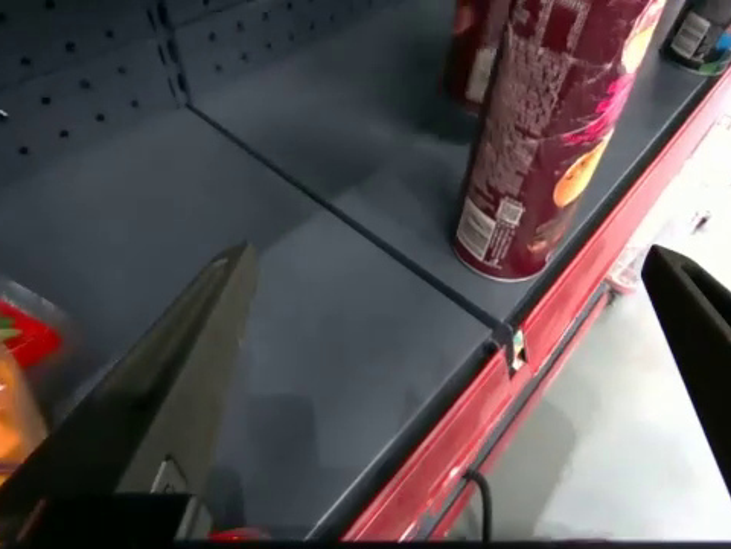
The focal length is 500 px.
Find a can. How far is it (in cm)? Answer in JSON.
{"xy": [574, 43], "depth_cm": 19.8}
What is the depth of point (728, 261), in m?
1.51
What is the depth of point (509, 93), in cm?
23.2
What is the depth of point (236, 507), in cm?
21.8
